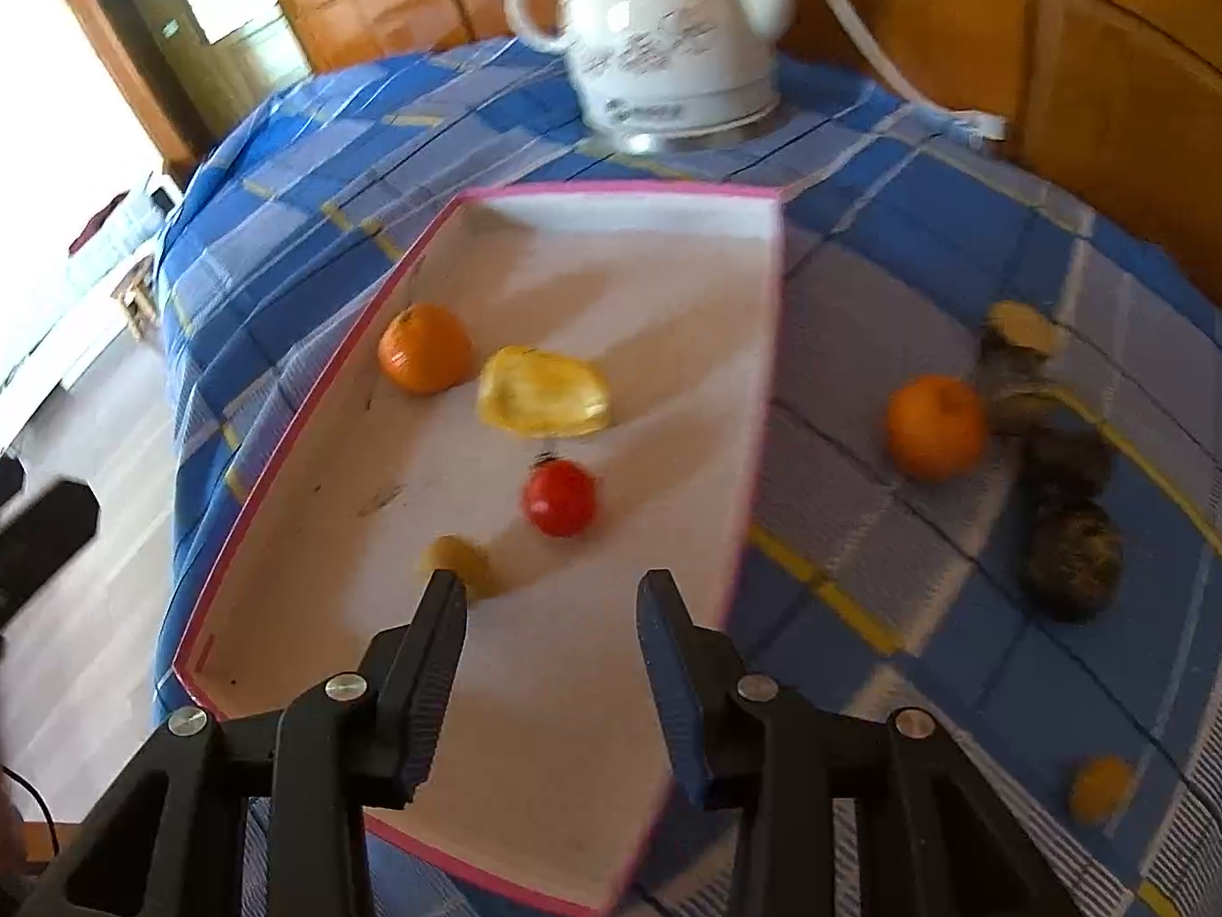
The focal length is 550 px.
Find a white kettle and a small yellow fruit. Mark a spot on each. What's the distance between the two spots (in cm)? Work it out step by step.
White kettle: at (667, 34), depth ≈ 26.1 cm
Small yellow fruit: at (451, 553), depth ≈ 19.2 cm
Offset in the image plane ≈ 31.0 cm
Depth offset = 26.1 - 19.2 = 6.9 cm
Straight-line distance = √(offset in the image plane² + depth offset²) = √(31.0² + 6.9²) = 31.8 cm
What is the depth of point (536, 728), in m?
0.158
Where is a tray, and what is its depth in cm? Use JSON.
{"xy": [540, 801], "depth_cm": 14.4}
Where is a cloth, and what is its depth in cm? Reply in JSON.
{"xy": [879, 589], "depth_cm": 15.6}
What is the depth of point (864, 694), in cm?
13.9
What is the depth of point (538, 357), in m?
0.196
